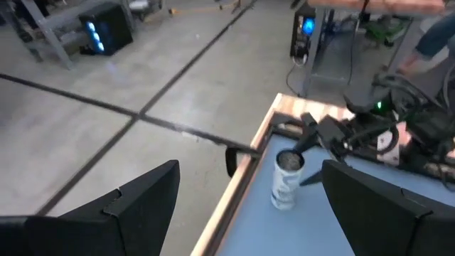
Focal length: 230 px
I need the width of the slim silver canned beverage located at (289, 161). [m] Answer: Something like 0.050 m.
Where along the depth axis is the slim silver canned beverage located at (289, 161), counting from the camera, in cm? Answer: Approximately 44.2 cm.
